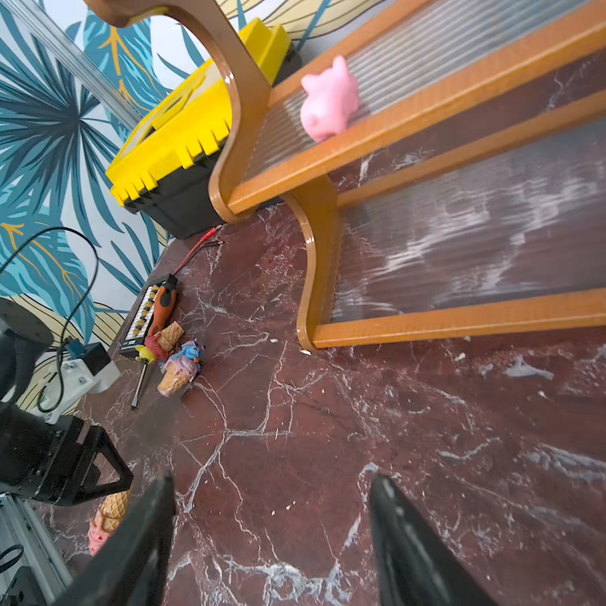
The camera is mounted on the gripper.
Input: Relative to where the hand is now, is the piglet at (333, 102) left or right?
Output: For the piglet at (333, 102), it's right.
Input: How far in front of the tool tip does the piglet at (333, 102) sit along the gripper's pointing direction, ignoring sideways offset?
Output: Roughly 17 cm.
